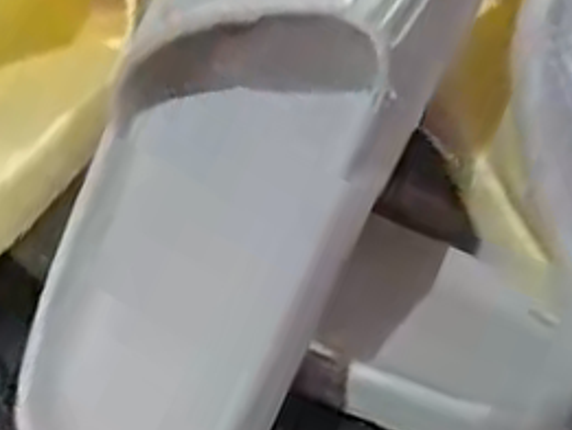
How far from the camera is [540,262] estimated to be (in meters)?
0.473

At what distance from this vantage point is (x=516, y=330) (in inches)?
19.02

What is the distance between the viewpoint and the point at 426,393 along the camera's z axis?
47.0cm

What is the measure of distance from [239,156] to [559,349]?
0.421 ft

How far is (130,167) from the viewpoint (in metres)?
0.461

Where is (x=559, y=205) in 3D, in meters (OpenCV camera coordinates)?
(0.094, -0.004, 0.463)

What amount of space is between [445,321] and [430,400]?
0.061 meters

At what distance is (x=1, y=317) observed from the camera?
49.5cm

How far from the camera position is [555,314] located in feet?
1.523

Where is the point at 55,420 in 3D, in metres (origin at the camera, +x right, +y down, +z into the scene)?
(-0.076, 0.067, 0.429)

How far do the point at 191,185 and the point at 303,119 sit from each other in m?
0.049

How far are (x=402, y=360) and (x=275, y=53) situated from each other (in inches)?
5.39

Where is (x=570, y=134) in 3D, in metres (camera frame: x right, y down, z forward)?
(0.097, -0.028, 0.459)

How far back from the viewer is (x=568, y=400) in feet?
1.481

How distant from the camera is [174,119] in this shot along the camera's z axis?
1.557 feet

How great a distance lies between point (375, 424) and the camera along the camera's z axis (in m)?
0.476
